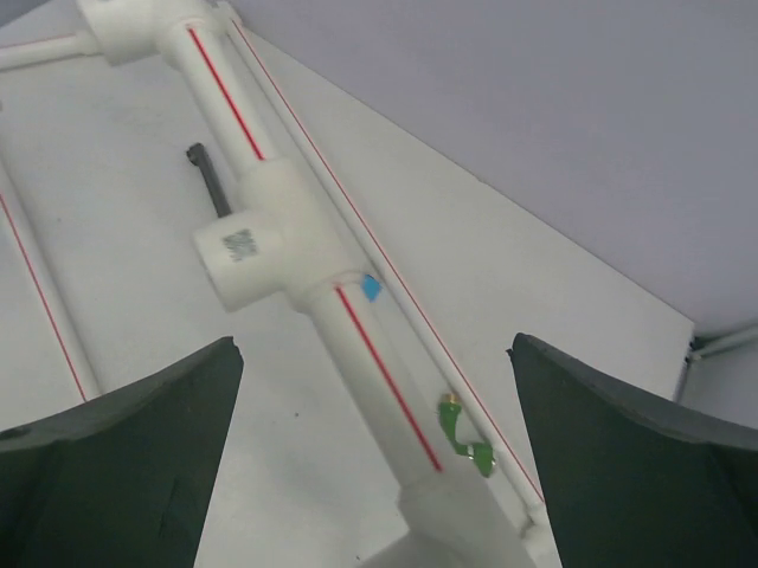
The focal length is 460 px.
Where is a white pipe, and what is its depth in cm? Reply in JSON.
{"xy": [69, 42], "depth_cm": 65.7}
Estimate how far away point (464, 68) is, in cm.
60.9
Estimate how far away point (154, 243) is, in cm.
58.8
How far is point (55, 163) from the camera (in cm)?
60.2
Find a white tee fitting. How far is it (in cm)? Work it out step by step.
Pixel: (267, 249)
Edges: (213, 281), (325, 212)
Size in the image = sqrt((325 - 213)^2 + (281 - 212)^2) = 132 px
Real size ≈ 5.3 cm
Depth = focal length * real size / size in the image = 460 * 5.3 / 132 = 18.5 cm
